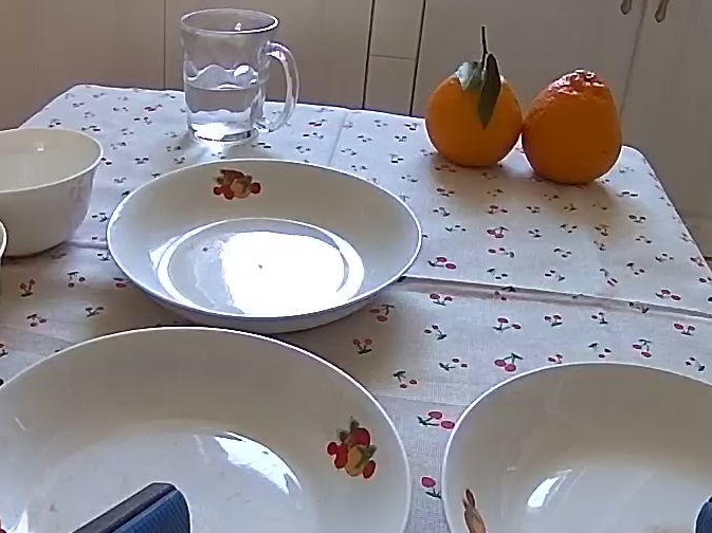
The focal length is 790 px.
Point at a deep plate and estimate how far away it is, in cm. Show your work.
Pixel: (257, 244)
Endpoints: (109, 225), (411, 263)
Size in pixels = sqrt((411 - 109)^2 + (263 - 225)^2) = 304 px
True size ≈ 17.8 cm
Distance = focal length * true size / size in pixels = 790 * 17.8 / 304 = 46.3 cm
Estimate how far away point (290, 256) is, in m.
0.469
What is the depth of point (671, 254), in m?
0.562
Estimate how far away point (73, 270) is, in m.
0.430
